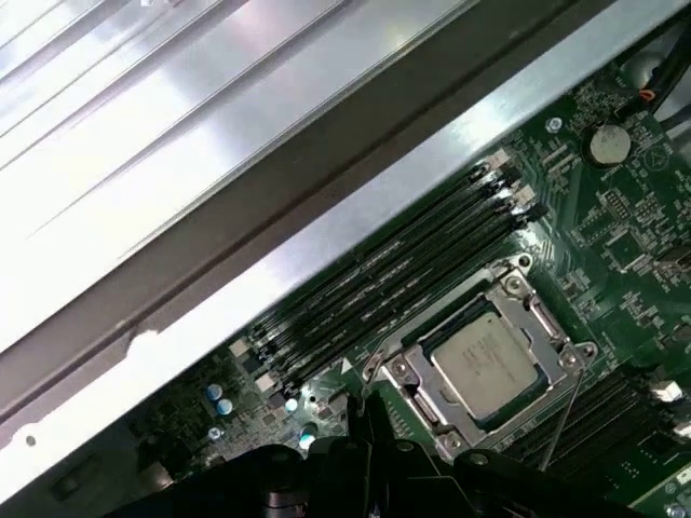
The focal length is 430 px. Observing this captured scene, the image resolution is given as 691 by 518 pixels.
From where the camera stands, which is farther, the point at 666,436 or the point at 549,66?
the point at 666,436

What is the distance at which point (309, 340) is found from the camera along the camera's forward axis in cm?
21.2

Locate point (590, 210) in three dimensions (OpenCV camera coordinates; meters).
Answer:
(0.124, -0.028, 0.213)

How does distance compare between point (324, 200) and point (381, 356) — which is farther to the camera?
point (381, 356)

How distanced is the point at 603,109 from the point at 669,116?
0.048 metres

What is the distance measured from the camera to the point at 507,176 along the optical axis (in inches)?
7.68

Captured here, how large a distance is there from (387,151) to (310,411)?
17.7 centimetres

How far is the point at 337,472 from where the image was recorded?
0.096 m

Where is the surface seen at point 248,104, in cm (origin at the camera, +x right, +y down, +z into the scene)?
(-5.0, -8.6, 22.4)

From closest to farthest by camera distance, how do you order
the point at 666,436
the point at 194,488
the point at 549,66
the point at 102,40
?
the point at 549,66, the point at 194,488, the point at 666,436, the point at 102,40

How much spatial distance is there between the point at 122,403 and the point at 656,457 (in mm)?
229

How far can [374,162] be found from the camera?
0.210ft

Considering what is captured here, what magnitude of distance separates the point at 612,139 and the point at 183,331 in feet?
0.727

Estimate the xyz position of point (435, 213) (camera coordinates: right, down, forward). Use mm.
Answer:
(45, -27, 210)

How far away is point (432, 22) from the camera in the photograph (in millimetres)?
221

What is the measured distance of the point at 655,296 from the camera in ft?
0.699

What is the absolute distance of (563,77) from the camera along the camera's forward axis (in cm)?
6.4

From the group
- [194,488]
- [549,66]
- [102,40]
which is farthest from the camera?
[102,40]

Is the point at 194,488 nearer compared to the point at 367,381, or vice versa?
the point at 194,488

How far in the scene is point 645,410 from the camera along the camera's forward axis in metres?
0.208

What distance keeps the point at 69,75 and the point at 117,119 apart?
3.5 centimetres

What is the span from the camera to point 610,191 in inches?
8.36

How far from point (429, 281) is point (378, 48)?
0.124m
